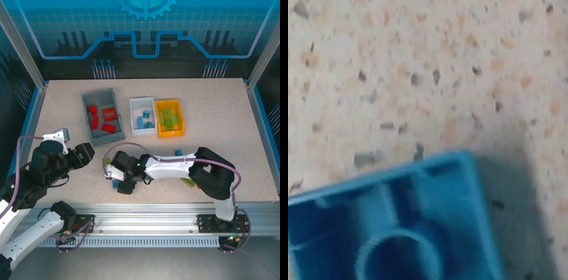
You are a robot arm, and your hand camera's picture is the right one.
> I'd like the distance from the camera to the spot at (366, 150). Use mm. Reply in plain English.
That's 99 mm.
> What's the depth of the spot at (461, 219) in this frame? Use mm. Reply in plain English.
The camera is 87 mm from the spot at (461, 219).
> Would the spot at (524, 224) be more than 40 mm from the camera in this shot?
yes
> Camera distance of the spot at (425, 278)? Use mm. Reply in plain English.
The spot at (425, 278) sits about 83 mm away.
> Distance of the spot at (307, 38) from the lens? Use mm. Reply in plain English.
101 mm from the camera.
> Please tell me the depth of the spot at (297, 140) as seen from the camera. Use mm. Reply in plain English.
It's about 101 mm away.
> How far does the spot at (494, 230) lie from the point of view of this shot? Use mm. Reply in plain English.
Maybe 96 mm.
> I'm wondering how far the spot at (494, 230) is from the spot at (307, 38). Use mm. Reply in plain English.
My estimate is 53 mm.
